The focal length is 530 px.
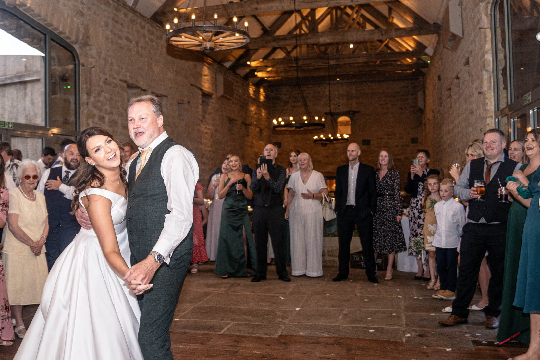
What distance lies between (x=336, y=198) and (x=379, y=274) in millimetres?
1172

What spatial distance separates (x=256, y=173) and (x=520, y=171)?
3.16 metres

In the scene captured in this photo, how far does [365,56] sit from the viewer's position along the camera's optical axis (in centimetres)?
1502

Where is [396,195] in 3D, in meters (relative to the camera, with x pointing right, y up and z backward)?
(1.50, -0.18, -6.55)

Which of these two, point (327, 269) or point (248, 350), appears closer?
point (248, 350)

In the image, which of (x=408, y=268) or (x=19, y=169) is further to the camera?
(x=408, y=268)

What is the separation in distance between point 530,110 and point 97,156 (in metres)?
4.53

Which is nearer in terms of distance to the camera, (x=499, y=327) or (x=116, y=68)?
(x=499, y=327)

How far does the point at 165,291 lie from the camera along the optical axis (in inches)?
83.8

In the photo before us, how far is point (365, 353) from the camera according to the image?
3597mm

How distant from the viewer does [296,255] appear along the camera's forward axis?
674 cm

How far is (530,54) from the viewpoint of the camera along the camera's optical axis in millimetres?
5461

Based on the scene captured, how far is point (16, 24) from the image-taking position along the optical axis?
7006 millimetres

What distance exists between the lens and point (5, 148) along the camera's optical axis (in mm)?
5532

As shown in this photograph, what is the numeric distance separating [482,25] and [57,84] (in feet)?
19.5

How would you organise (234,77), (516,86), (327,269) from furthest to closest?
(234,77), (327,269), (516,86)

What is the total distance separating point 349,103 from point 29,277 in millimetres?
15905

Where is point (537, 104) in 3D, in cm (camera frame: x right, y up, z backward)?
(239, 68, -505)

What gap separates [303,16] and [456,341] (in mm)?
11823

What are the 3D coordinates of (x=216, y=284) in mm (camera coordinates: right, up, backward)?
(-619, -1211, -6135)

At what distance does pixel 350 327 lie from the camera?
4.26 metres

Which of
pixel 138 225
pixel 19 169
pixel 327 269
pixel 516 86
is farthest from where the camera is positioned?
pixel 327 269

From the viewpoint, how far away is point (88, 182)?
2237mm
